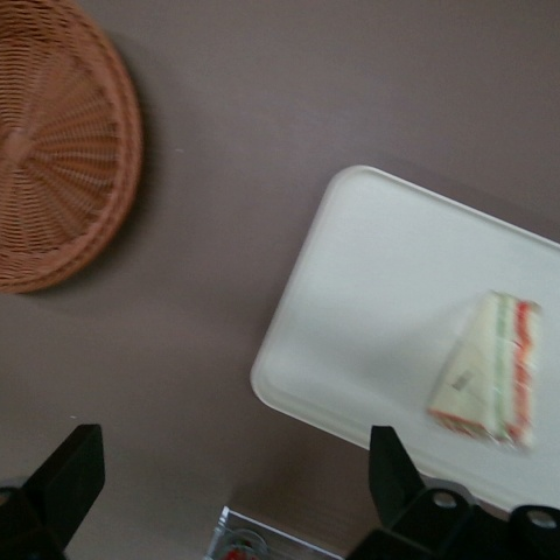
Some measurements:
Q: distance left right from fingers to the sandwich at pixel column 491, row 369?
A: 23.1 centimetres right, approximately.
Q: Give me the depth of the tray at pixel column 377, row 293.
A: 45.4 centimetres or so.
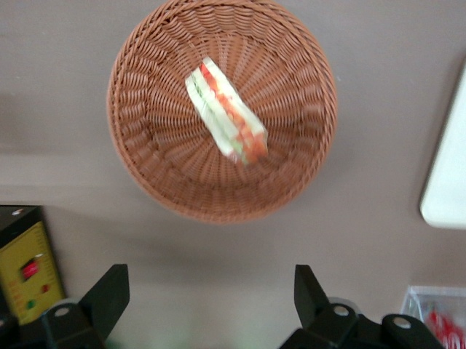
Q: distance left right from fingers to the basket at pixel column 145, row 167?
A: 11.4 centimetres left, approximately.
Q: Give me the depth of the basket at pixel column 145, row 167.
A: 40.1 centimetres or so.
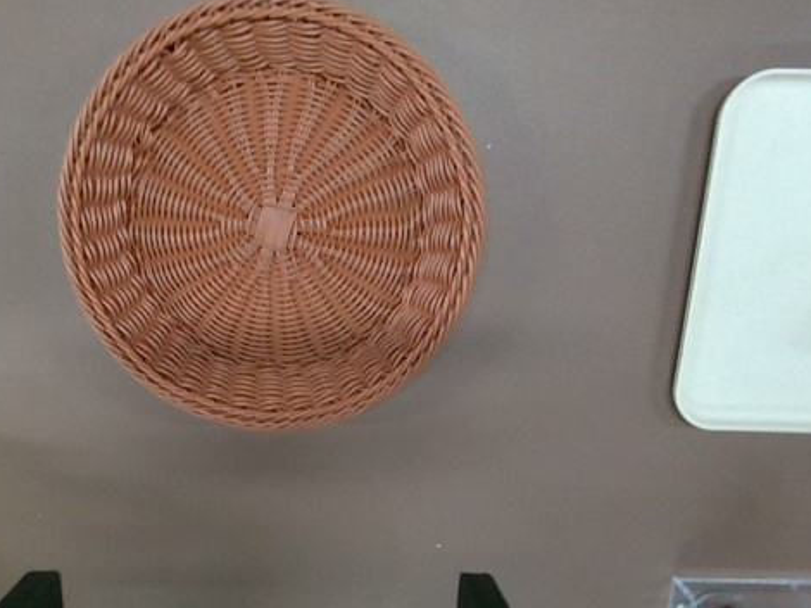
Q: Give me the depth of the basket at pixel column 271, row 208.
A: 49.6 centimetres or so.
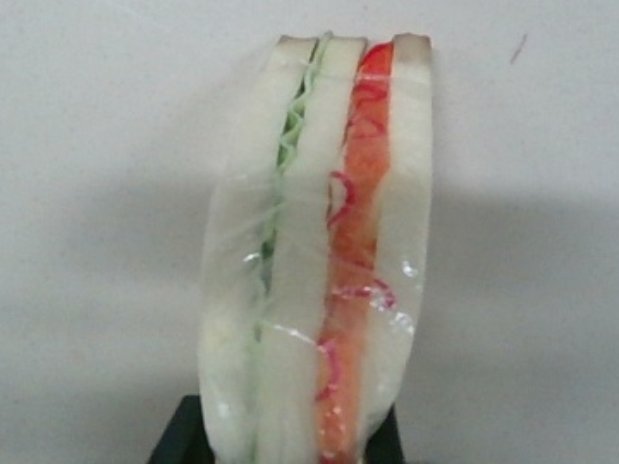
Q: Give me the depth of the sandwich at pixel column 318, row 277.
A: 13.6 centimetres or so.
